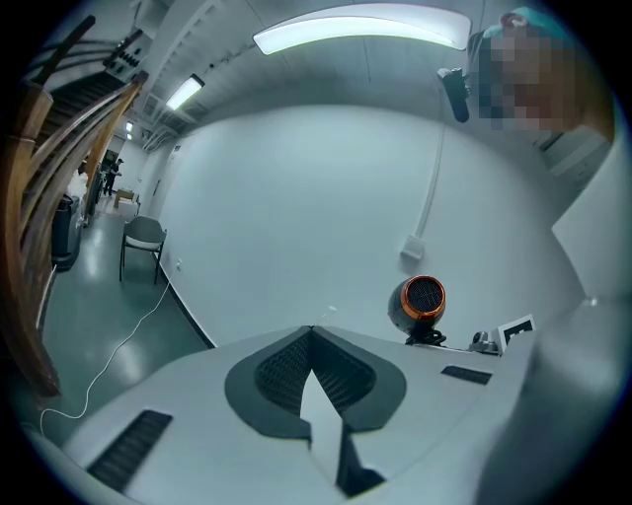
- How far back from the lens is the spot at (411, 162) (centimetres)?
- Estimated at 64.5 cm.
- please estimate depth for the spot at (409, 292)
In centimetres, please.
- 17.6 cm from the camera.
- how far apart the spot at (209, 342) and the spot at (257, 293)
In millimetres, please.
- Roughly 775 mm in a straight line.
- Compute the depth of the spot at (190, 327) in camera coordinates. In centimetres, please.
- Roughly 109.9 cm.
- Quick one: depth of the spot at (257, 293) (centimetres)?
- 87.0 cm.
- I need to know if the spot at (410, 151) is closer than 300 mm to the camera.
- no
